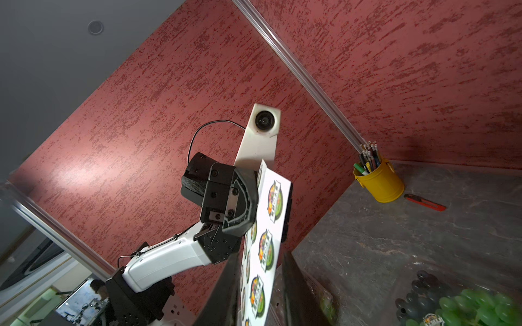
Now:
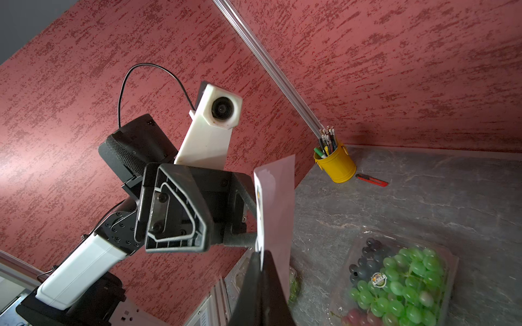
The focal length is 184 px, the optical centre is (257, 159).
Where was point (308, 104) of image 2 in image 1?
[348, 117]
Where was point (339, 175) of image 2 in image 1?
[383, 194]
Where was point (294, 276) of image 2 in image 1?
[330, 301]
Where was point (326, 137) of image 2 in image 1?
[368, 153]
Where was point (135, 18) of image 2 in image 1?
[187, 48]
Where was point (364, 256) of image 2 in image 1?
[415, 291]
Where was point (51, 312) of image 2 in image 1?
moved
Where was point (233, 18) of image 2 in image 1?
[270, 38]
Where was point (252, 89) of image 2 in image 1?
[288, 104]
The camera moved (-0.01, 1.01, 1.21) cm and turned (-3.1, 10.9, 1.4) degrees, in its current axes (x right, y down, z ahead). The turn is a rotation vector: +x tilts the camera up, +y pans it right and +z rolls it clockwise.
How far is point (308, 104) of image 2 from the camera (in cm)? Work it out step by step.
Match in image 1: (348, 117)
Lens distortion: small
With the camera's turn undone = (348, 117) rotated by (3.1, -10.9, -1.4) degrees = (308, 108)
Disparity in y = 108 − 104 = 4 px, too small to triangulate
Depth ≈ 77.7 cm
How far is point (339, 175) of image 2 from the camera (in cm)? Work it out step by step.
Match in image 1: (383, 194)
Lens distortion: small
With the camera's turn undone = (383, 194) rotated by (3.1, -10.9, -1.4) degrees = (337, 178)
Disparity in y = 178 − 175 = 3 px, too small to triangulate
Depth ≈ 62.3 cm
